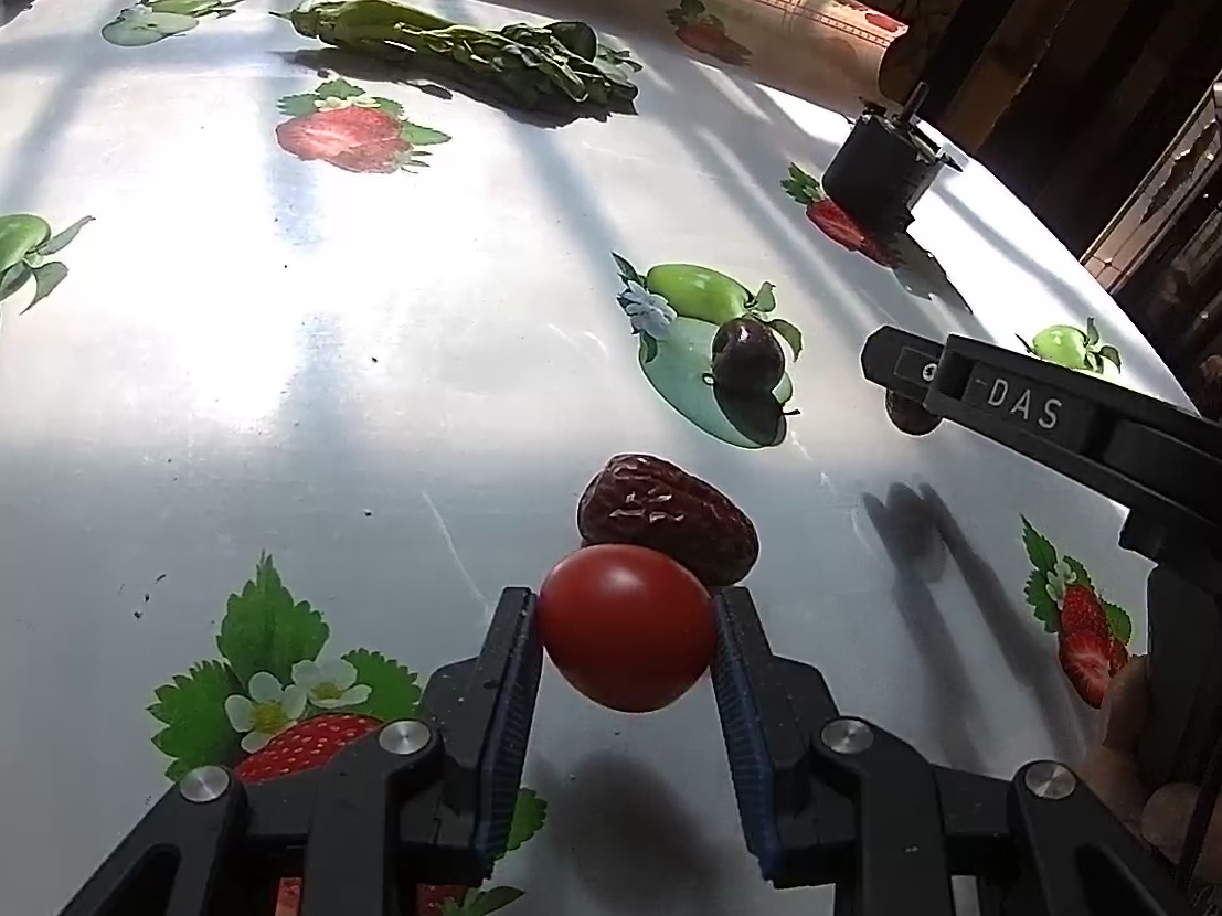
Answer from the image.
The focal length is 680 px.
Which is the closer of the two, the wrinkled red date at 644,500 or the red cherry tomato at 626,624?

The red cherry tomato

What's the minimum gripper opening that fits around the red cherry tomato at 626,624?

1.2 in

distance from the red cherry tomato at 626,624 to the wrinkled red date at 644,500?

2.0 in

